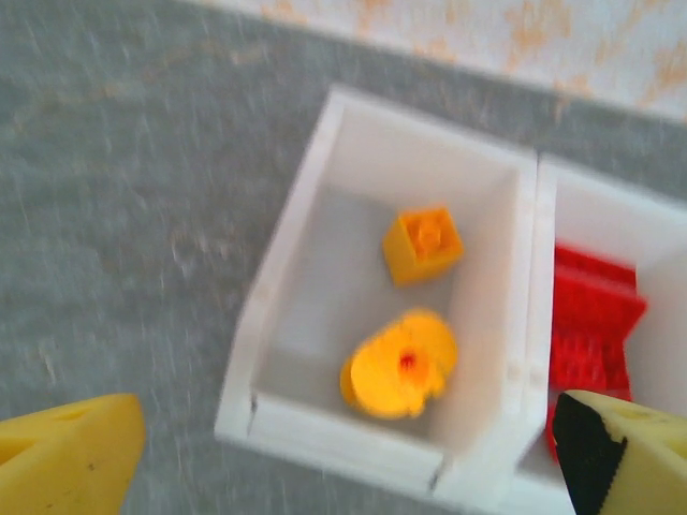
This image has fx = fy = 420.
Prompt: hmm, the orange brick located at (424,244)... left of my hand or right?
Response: Right

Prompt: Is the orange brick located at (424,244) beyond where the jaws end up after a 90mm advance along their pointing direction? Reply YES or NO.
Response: YES

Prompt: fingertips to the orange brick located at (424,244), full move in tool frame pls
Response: Right: 47mm, down: 28mm and forward: 158mm

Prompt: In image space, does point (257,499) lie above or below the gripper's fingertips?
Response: Below

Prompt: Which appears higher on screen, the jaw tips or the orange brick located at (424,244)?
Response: The orange brick located at (424,244)

